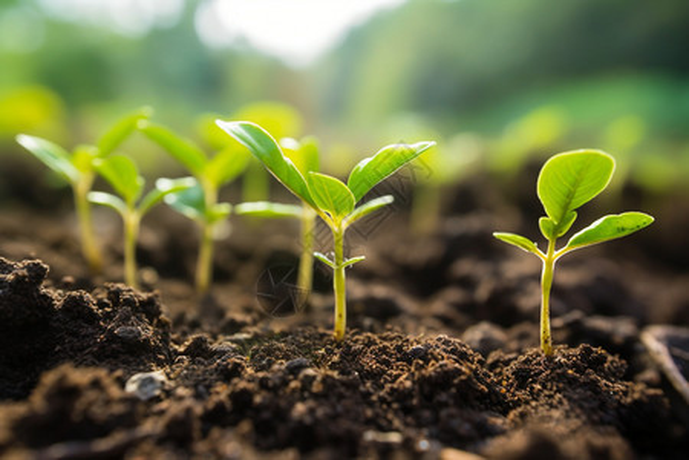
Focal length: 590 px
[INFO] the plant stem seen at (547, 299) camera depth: 19.5 centimeters.
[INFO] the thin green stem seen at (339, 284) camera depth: 19.6 centimeters.
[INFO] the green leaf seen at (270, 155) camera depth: 17.7 centimeters.
